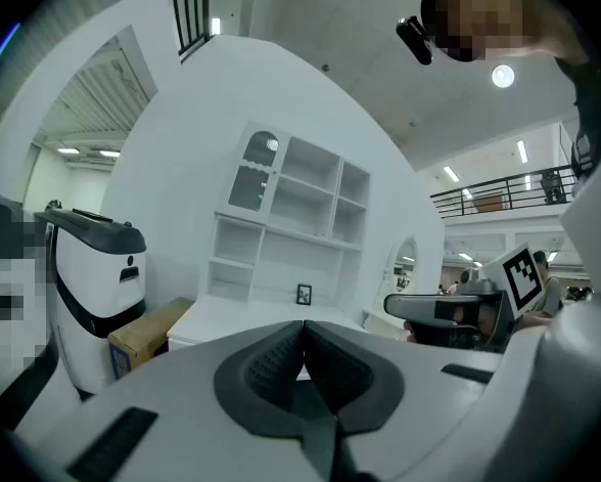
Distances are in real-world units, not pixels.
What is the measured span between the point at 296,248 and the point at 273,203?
403 mm

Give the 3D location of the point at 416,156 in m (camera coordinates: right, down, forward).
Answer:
(3.317, -2.479, 3.545)

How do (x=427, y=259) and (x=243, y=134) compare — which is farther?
(x=427, y=259)

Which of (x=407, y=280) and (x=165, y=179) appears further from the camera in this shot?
(x=407, y=280)

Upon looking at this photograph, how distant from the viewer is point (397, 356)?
0.178ft

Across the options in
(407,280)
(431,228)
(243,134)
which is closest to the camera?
(243,134)

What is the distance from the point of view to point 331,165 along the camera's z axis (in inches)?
48.75

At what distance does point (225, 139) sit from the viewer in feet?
3.648

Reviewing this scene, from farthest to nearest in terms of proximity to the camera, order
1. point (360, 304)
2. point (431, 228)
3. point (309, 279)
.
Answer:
1. point (431, 228)
2. point (360, 304)
3. point (309, 279)

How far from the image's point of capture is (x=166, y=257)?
0.947 m

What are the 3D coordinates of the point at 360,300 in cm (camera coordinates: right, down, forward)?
(59.6, 59.1, 142.6)

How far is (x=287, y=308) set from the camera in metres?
1.043

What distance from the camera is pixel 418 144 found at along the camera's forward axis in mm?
3425

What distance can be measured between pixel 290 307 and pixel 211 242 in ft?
2.308

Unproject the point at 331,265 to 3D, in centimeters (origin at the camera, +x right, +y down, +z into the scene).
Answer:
(27.3, 21.5, 133.2)

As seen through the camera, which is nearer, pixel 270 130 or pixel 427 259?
pixel 270 130

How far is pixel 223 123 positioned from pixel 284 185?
850 millimetres

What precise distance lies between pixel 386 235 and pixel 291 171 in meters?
1.203

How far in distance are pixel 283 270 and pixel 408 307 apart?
3.596 ft

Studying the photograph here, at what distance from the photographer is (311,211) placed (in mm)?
1287

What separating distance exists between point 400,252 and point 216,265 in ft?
6.257

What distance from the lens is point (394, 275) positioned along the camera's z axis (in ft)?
5.248

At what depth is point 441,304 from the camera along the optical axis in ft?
0.389
